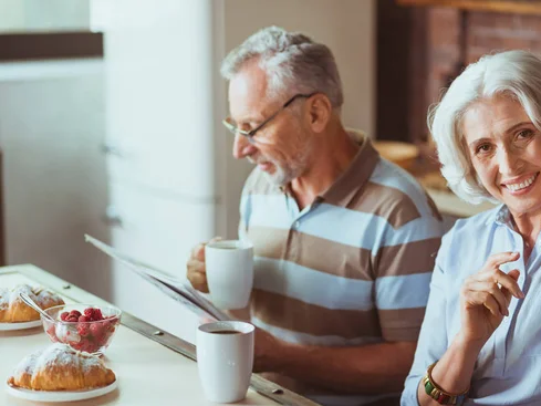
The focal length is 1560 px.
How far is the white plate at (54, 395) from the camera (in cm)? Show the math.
Opposite edges: (5, 390), (117, 388)
Real size: about 15.6 cm
Size in the image = sqrt((117 - 5)^2 + (390 - 388)^2) = 112 px
Distance = focal length * real size / size in the image = 1560 * 15.6 / 112 = 217.3 cm
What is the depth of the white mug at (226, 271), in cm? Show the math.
Opposite edges: (229, 239), (229, 310)
Real size: about 11.9 cm
Size in the image = 310 - 239 = 71 px
Distance = focal length * real size / size in the image = 1560 * 11.9 / 71 = 261.5 cm
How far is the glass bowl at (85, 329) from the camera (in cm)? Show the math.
Opposite edges: (40, 314), (118, 325)
Real size: about 11.8 cm
Size in the image = sqrt((118 - 40)^2 + (325 - 314)^2) = 79 px
Distance = focal length * real size / size in the image = 1560 * 11.8 / 79 = 233.0 cm
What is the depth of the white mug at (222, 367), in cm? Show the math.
Opposite edges: (225, 320), (225, 403)
Real size: about 11.6 cm
Size in the image = 403 - 320 = 83 px
Distance = focal length * real size / size in the image = 1560 * 11.6 / 83 = 218.0 cm
